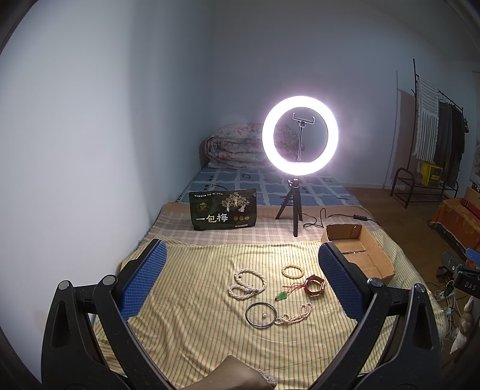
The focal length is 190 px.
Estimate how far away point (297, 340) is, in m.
0.279
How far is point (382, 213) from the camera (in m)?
1.371
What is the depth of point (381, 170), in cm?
182.7
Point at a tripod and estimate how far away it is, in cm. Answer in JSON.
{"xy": [294, 194], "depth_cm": 63.8}
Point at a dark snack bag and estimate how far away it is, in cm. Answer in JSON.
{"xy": [212, 209], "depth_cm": 64.5}
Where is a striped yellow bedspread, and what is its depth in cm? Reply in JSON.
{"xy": [189, 322], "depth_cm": 32.3}
